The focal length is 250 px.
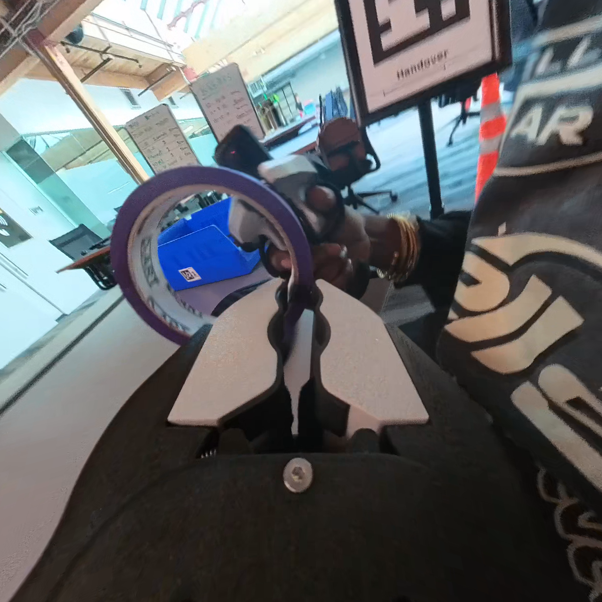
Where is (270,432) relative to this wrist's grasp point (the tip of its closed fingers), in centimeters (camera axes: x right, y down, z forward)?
(-2.2, 10.6, 4.2)

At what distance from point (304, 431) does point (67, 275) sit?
19.464 ft

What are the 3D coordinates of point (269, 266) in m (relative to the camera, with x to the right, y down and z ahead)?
(-0.022, -0.024, 0.179)

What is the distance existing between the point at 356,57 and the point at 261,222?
51.6cm

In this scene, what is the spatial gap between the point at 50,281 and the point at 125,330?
533.0 centimetres

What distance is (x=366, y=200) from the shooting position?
248.8cm

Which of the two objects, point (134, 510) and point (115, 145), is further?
point (115, 145)

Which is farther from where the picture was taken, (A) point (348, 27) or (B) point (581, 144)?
(A) point (348, 27)

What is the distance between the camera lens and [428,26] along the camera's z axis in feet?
1.379

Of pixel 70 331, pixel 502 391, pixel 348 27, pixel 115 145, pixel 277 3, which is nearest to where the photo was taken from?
pixel 502 391

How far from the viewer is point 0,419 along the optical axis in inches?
16.17

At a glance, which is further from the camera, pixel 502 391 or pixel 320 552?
pixel 502 391

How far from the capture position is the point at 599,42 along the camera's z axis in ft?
0.349

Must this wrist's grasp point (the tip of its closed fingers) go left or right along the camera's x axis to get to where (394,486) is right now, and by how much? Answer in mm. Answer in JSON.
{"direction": "right", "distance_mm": 18}

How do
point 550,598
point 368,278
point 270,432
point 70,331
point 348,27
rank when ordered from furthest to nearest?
point 70,331
point 348,27
point 368,278
point 270,432
point 550,598

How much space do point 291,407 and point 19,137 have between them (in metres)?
6.300

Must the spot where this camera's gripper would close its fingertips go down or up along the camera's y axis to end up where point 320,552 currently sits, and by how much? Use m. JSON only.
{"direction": "down", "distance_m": 0.050}

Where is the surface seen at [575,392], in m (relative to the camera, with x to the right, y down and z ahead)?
(0.110, 0.036, 0.101)

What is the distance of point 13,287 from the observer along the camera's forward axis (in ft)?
12.299

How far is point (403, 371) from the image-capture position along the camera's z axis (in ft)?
0.248

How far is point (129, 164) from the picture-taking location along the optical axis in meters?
4.011

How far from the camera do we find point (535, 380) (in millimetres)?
124

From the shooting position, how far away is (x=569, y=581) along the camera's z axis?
10.2cm

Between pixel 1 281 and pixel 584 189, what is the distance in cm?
569.5

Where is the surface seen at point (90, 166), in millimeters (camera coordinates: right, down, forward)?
(-4009, -2570, 4809)

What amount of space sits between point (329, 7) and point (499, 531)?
21.328 feet

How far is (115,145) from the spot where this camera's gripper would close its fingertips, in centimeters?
524.5
